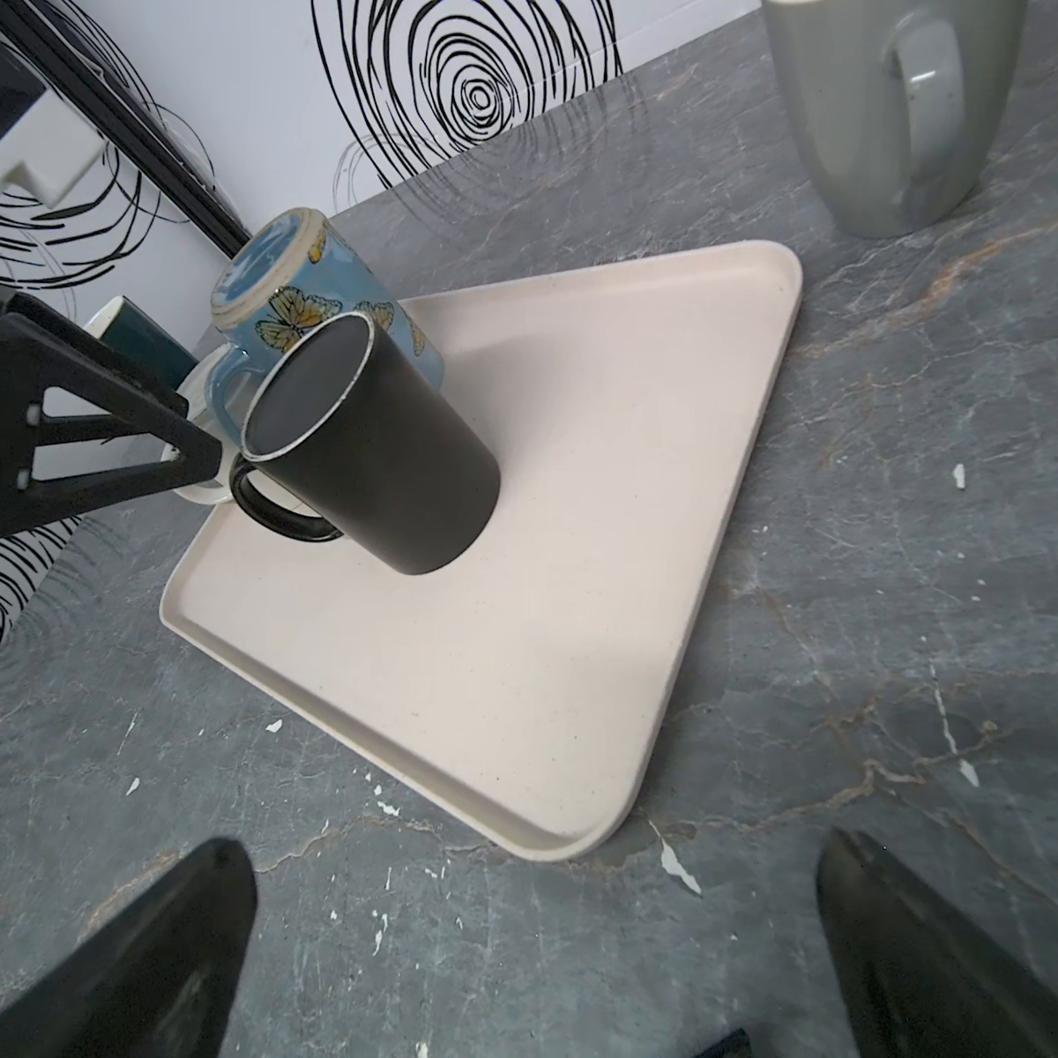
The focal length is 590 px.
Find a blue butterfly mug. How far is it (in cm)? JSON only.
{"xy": [296, 277], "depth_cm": 30.6}
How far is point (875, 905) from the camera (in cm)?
7.9
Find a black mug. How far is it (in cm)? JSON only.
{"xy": [354, 435], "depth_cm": 24.2}
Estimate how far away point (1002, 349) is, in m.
0.209
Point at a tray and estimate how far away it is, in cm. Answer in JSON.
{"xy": [490, 674], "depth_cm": 25.2}
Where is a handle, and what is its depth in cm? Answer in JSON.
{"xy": [279, 519], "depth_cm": 29.3}
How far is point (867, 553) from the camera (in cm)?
19.9
